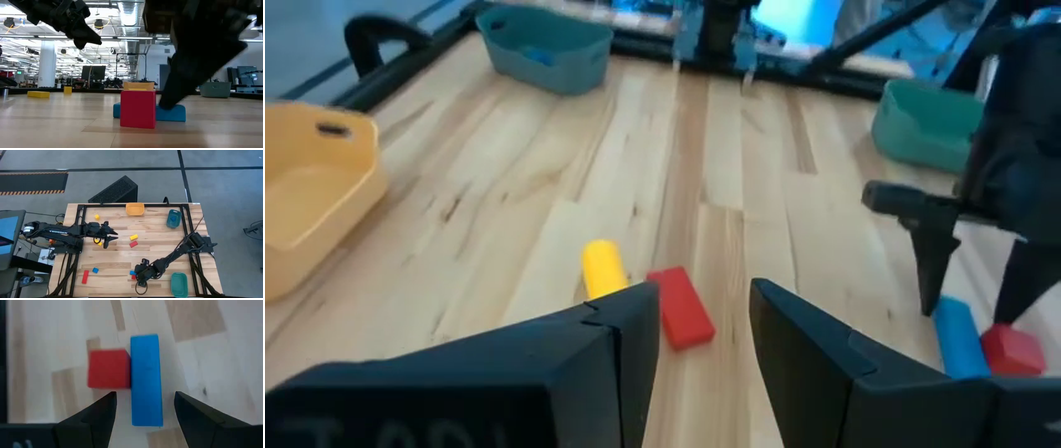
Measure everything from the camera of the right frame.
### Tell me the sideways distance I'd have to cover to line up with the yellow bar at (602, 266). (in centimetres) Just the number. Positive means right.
-5.7

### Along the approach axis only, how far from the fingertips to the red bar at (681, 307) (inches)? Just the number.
6.1

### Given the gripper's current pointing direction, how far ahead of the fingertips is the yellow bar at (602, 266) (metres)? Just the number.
0.166

